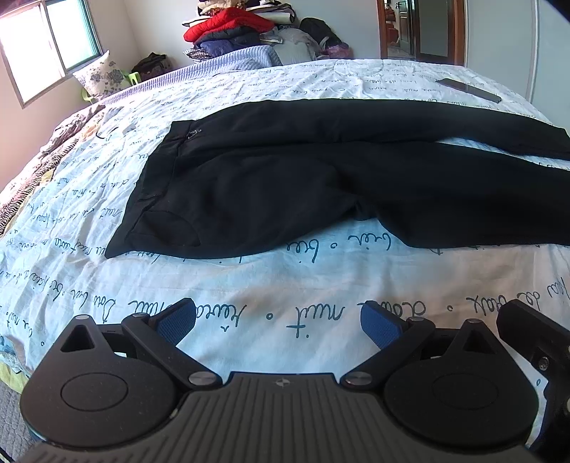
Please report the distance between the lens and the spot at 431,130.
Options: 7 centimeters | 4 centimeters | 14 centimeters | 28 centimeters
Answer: 28 centimeters
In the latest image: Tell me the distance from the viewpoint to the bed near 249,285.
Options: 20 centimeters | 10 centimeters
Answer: 20 centimeters
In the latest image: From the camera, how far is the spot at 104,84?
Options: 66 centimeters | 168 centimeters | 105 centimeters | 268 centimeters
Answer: 168 centimeters
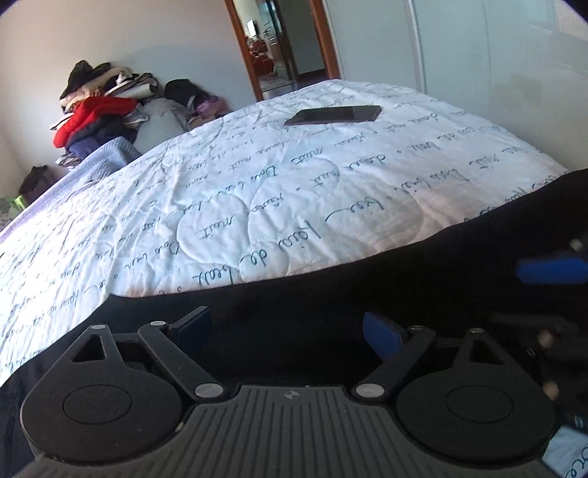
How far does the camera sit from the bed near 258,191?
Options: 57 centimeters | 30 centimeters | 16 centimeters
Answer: 30 centimeters
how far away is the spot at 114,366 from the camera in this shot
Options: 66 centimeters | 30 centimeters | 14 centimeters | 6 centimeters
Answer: 6 centimeters
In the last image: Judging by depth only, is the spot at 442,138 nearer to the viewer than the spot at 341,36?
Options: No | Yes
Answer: Yes
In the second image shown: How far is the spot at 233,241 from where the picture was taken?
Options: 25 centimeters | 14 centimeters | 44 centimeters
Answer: 25 centimeters
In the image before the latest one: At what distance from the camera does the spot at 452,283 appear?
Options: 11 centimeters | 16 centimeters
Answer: 16 centimeters
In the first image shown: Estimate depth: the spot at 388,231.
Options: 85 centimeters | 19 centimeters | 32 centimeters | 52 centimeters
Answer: 19 centimeters
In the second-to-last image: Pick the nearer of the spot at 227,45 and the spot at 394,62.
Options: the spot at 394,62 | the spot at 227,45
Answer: the spot at 394,62
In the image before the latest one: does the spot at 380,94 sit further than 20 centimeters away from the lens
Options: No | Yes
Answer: Yes
